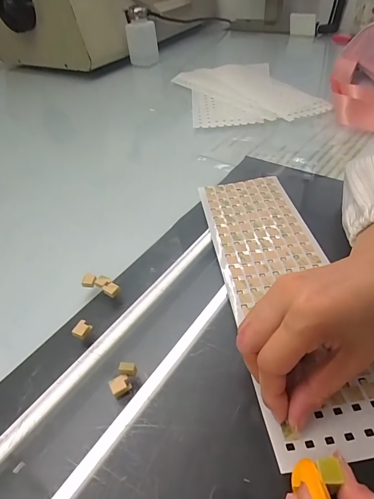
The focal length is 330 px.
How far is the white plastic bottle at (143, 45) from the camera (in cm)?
71.1
